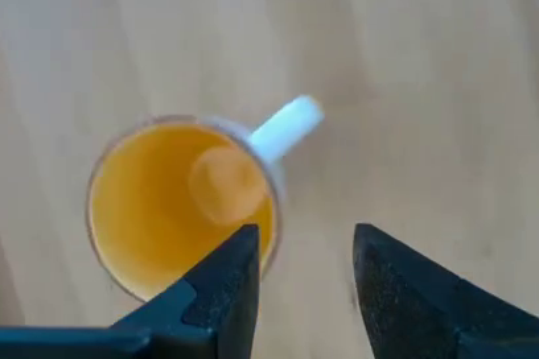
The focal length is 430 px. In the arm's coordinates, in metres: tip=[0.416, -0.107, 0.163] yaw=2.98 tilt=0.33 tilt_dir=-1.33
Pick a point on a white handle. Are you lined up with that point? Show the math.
White handle: pixel (297, 116)
Where the gripper would land: (317, 184)
Offset right in the image: about -0.012 m
Offset up in the image: about 0.043 m
Image right, in the arm's axes = (cos(yaw), sin(yaw)) = (cos(2.98), sin(2.98)) = (-0.987, 0.161)
Image up, in the arm's axes = (-sin(yaw), cos(yaw)) = (-0.161, -0.987)
Move = offset right * image right + offset up * image up = -0.012 * (-0.987, 0.161) + 0.043 * (-0.161, -0.987) = (0.005, -0.044) m
Goal = tip + move = (0.416, -0.107) + (0.005, -0.044) = (0.421, -0.151) m
Distance to move = sqrt(0.005^2 + (-0.044)^2) = 0.044 m
Lined up (within 0.02 m)? 0.044 >= 0.02, so no
